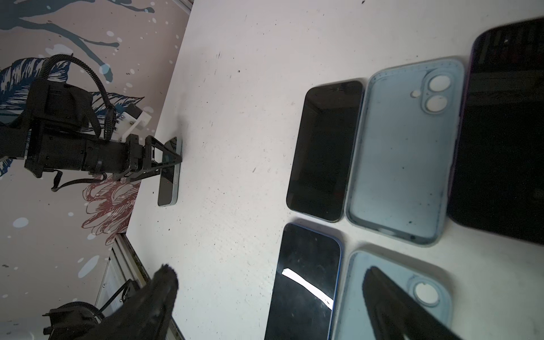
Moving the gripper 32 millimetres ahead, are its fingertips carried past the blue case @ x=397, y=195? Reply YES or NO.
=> NO
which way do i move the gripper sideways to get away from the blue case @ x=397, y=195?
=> left
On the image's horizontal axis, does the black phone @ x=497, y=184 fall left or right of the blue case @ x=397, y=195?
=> right
